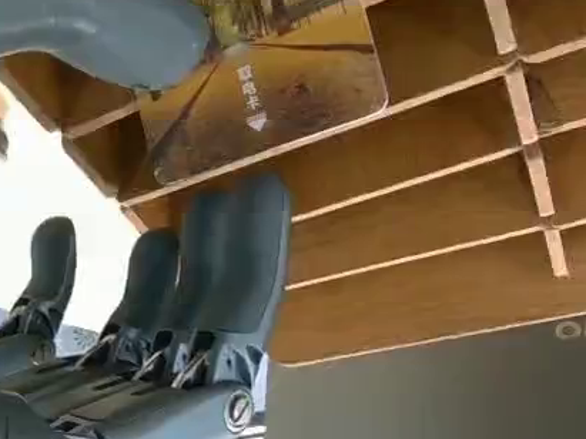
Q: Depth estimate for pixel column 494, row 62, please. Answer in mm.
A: About 137 millimetres from the camera.
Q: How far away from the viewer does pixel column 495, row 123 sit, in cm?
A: Depth: 15.9 centimetres.
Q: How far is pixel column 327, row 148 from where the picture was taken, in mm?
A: About 175 millimetres.
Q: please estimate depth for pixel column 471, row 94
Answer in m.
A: About 0.165 metres from the camera.
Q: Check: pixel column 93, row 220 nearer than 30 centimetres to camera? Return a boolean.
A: false
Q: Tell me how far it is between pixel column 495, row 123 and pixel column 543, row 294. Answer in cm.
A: They're about 6.0 centimetres apart.
